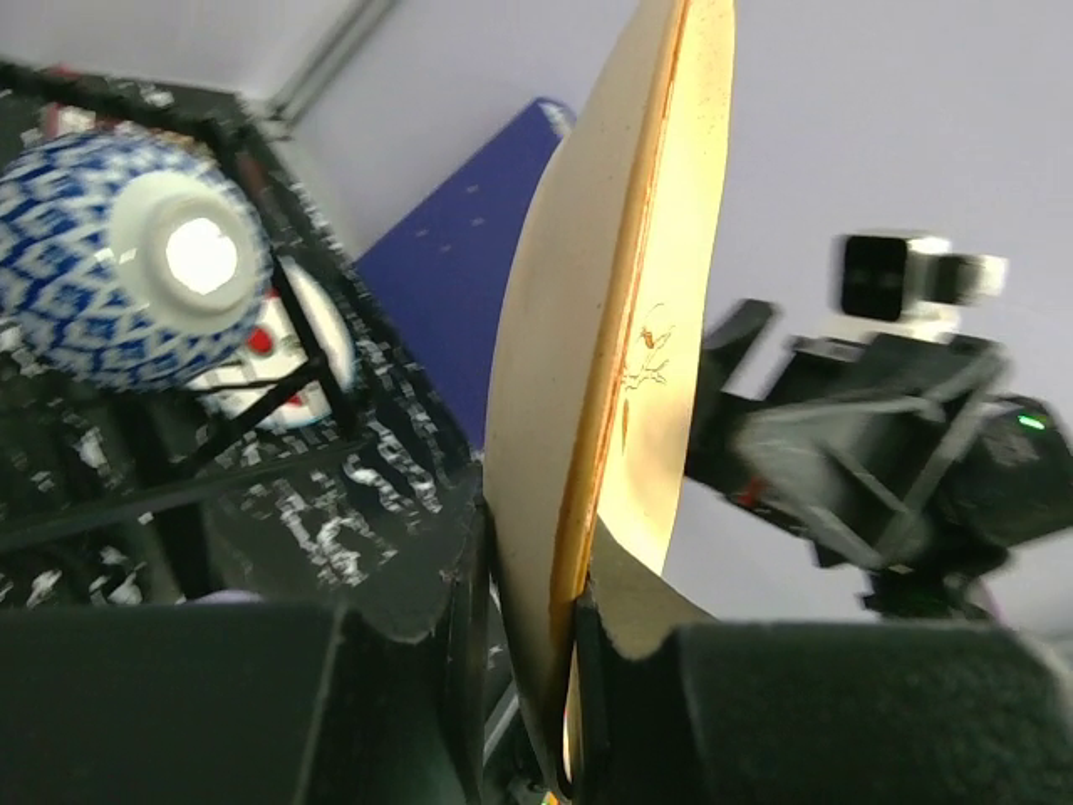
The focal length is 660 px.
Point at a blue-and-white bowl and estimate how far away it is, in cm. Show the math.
Location: (136, 267)
Endpoints: (135, 136), (135, 389)
Size in pixels = 389 - 136 = 253 px
Real size ≈ 10.8 cm
Distance = focal length × real size / size in pixels = 660 × 10.8 / 253 = 28.2 cm
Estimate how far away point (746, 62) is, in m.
0.650
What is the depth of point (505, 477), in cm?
11.2
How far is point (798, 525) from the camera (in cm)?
28.2
